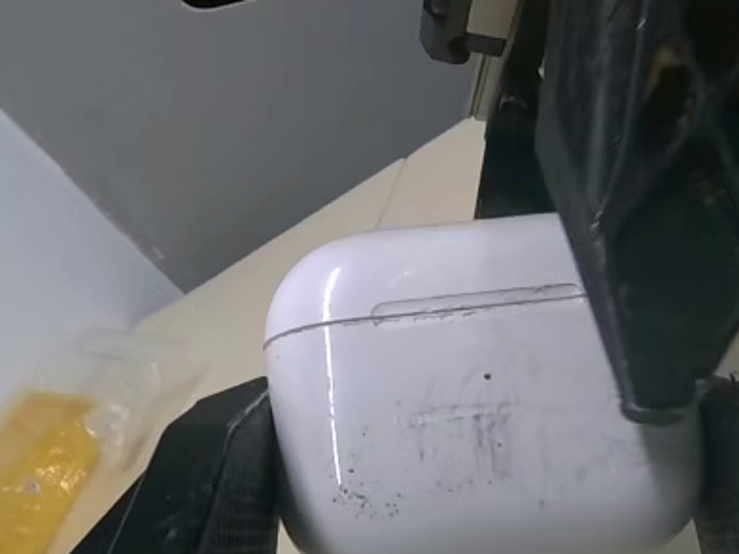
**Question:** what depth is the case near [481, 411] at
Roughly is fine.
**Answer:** The case near [481, 411] sits about 81 millimetres away.

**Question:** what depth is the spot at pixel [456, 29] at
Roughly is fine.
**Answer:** The spot at pixel [456, 29] sits about 132 millimetres away.

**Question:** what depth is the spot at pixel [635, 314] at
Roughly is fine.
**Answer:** The spot at pixel [635, 314] sits about 67 millimetres away.

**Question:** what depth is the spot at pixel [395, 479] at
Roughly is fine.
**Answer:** The spot at pixel [395, 479] sits about 80 millimetres away.

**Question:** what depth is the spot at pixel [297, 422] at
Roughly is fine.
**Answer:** The spot at pixel [297, 422] sits about 84 millimetres away.

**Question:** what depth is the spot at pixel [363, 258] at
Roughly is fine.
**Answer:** The spot at pixel [363, 258] sits about 90 millimetres away.

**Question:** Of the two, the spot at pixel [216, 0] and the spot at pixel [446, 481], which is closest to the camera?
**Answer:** That would be the spot at pixel [446, 481].

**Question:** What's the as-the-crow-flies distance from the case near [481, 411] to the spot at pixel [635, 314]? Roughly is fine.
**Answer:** Best guess: 22 millimetres.

